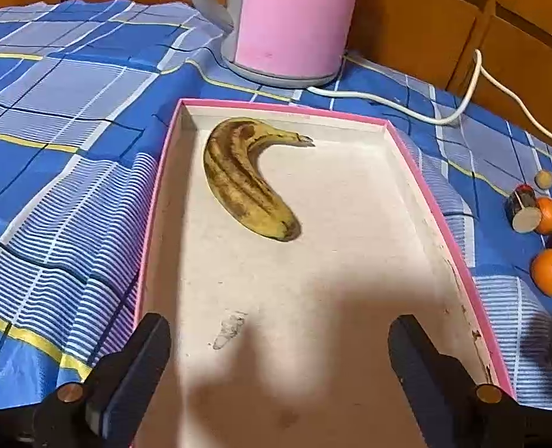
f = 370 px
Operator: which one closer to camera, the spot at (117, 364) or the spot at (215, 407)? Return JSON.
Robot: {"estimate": "spot at (117, 364)"}
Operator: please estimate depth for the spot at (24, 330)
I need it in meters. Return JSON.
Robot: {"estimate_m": 0.154}
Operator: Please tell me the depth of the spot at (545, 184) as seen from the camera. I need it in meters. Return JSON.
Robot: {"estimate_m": 0.362}
